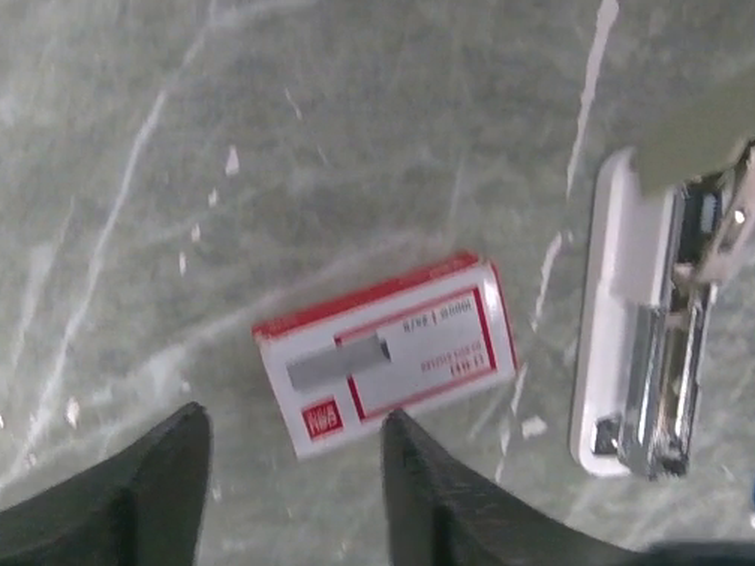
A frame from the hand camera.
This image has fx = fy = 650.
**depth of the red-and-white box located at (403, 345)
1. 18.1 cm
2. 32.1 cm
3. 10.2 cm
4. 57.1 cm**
1.

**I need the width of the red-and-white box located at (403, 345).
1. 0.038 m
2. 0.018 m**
1.

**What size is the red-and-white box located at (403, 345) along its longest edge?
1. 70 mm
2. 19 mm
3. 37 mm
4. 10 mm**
1.

